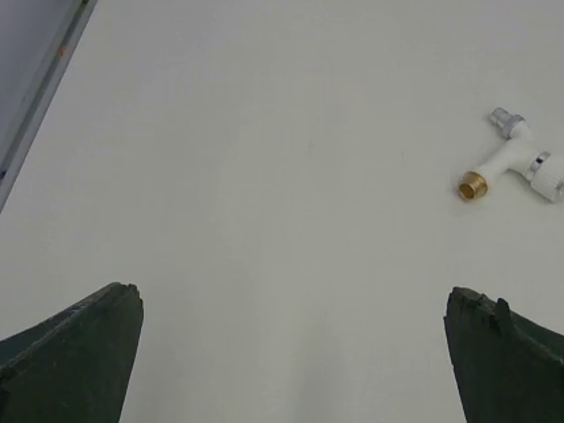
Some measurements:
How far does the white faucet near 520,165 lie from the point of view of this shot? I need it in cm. I'd estimate 46.1 cm.
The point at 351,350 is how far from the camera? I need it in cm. 37.3 cm.
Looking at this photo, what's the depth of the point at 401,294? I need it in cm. Roughly 39.9 cm.
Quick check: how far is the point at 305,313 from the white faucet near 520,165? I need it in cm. Straight line: 24.0 cm.
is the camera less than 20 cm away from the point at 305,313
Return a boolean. false
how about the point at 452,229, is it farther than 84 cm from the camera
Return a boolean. false
